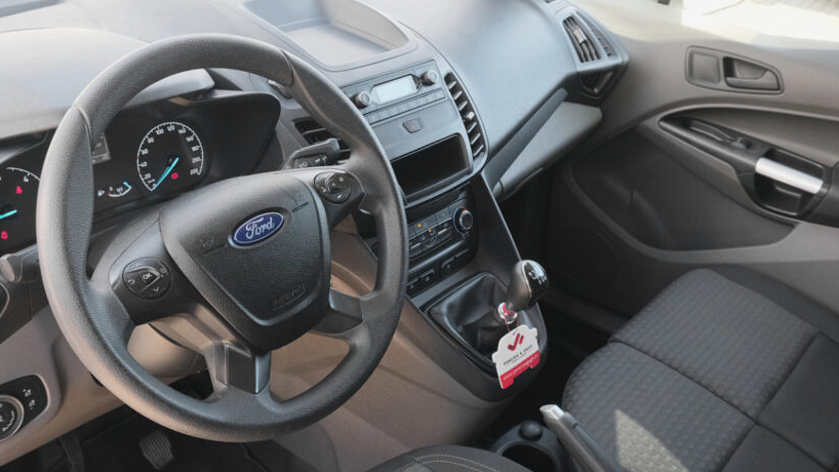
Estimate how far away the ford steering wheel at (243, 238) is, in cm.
70.2
